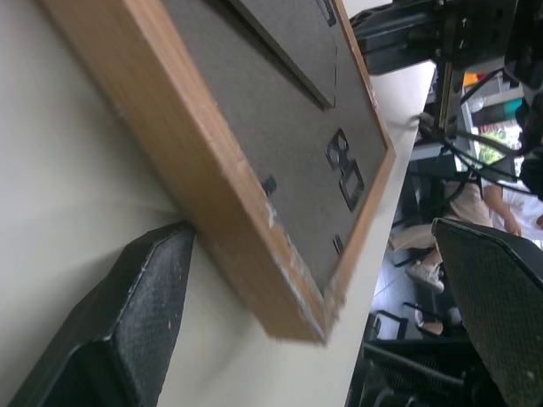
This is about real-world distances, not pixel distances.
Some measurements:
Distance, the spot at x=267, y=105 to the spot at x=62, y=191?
6.1 cm

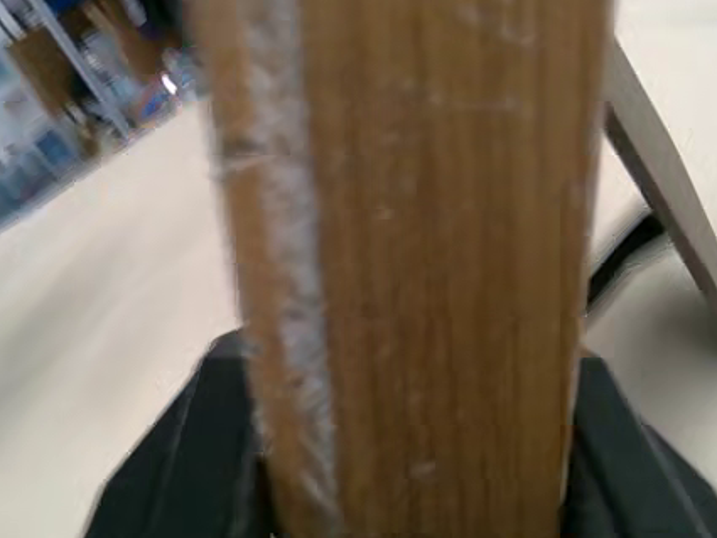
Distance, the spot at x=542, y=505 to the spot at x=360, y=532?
1.7 cm

